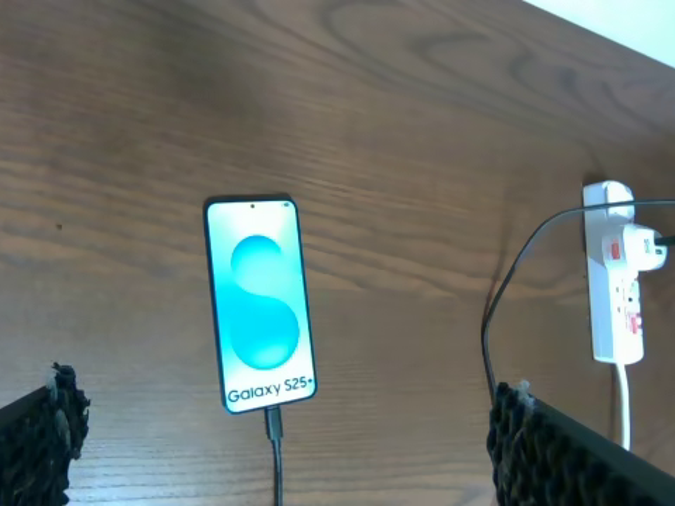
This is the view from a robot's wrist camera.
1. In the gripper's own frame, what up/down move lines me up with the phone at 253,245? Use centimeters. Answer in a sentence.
You'd move 7.5 centimeters down.
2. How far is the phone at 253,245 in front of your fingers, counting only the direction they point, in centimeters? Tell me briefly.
Roughly 24.4 centimeters.
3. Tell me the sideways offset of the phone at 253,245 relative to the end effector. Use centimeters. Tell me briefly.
Just about 2.8 centimeters left.
